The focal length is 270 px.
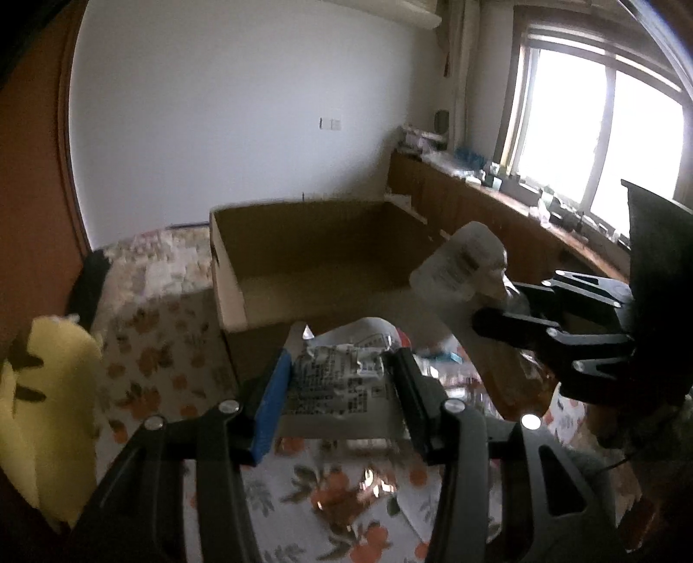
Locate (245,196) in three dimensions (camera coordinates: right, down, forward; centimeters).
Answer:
(-73.5, -68.3, 181.3)

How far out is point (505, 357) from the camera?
0.486 feet

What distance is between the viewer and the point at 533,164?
1.46 meters

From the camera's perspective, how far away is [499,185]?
1.53 metres

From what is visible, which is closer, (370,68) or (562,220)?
(562,220)

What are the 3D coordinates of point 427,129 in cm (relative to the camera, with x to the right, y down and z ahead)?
(77.4, -146.4, 206.4)

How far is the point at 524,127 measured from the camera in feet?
4.59

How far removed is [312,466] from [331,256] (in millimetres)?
346

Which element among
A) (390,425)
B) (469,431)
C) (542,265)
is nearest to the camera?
(469,431)

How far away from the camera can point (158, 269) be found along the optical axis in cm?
77.1

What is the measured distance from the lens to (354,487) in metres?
0.20

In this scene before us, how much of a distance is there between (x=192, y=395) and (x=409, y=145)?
88.01 inches

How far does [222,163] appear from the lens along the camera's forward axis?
62.29 inches

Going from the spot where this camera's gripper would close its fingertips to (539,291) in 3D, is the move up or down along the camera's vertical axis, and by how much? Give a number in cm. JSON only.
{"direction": "up", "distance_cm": 3.2}

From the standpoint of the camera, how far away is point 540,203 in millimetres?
1110

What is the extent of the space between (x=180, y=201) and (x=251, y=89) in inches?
36.77

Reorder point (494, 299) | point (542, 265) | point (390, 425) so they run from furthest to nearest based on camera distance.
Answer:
1. point (542, 265)
2. point (494, 299)
3. point (390, 425)

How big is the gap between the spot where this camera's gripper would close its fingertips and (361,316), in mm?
102

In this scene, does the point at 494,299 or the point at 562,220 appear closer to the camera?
the point at 494,299

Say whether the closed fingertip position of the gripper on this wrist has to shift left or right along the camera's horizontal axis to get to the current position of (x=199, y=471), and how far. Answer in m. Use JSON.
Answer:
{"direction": "left", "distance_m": 0.034}

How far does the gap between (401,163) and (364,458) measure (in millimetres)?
2208

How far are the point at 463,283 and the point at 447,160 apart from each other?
1955 millimetres

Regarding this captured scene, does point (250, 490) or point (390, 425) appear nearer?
point (390, 425)

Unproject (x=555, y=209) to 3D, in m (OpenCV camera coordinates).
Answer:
(1.355, -0.504, 1.255)

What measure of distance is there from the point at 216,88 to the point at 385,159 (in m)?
1.50

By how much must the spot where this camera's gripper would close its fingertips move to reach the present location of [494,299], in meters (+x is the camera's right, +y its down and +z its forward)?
(0.089, -0.028, 0.009)

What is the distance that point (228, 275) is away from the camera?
31.5cm
